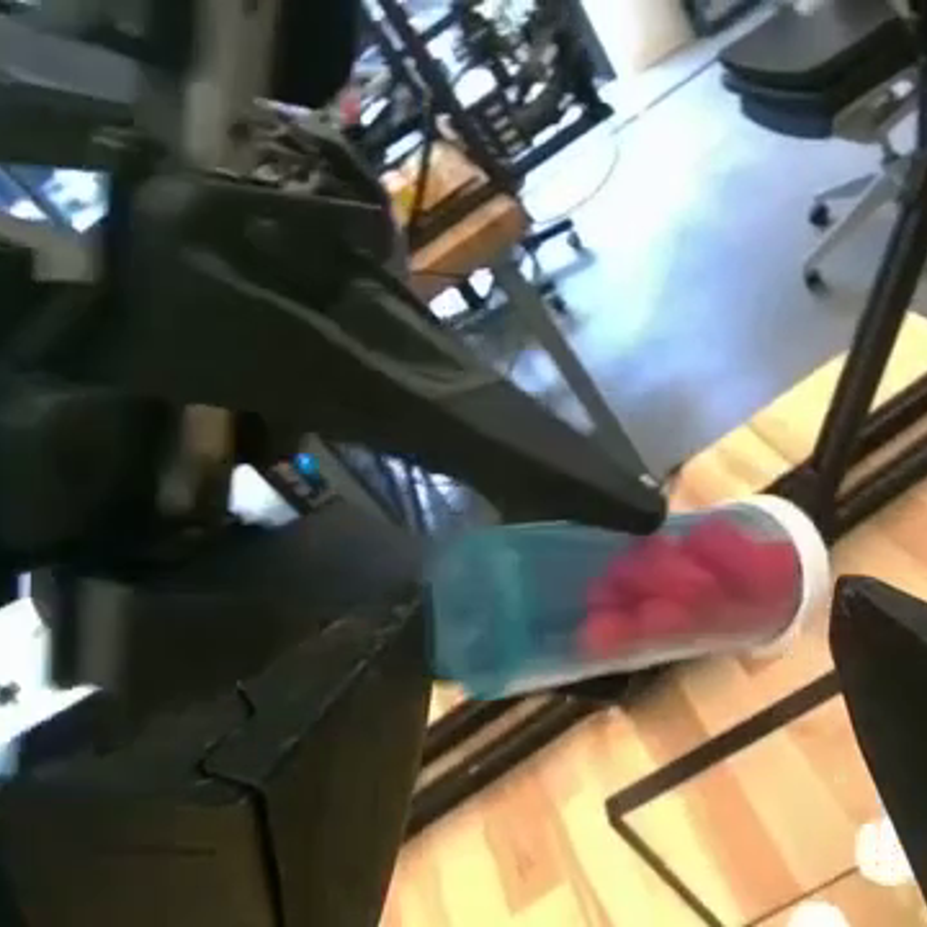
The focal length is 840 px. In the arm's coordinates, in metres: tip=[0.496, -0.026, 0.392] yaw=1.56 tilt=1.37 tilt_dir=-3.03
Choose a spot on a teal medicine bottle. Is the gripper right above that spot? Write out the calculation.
Teal medicine bottle: pixel (621, 593)
Spot straight below the gripper: (635, 621)
Error right in the picture ≈ -0.001 m
Error up in the picture ≈ 0.005 m
Picture right, in the arm's axes = (cos(yaw), sin(yaw)) = (cos(1.56), sin(1.56)) = (0.011, 1.000)
Picture up, in the arm's axes = (-sin(yaw), cos(yaw)) = (-1.000, 0.011)
Move = error right * picture right + error up * picture up = -0.001 * (0.011, 1.000) + 0.005 * (-1.000, 0.011) = (-0.005, -0.001) m
Target = tip + move = (0.496, -0.026) + (-0.005, -0.001) = (0.491, -0.027) m
Distance to move = sqrt((-0.005)^2 + (-0.001)^2) = 0.005 m
Lined up (within 0.02 m)? 0.005 < 0.02, so yes
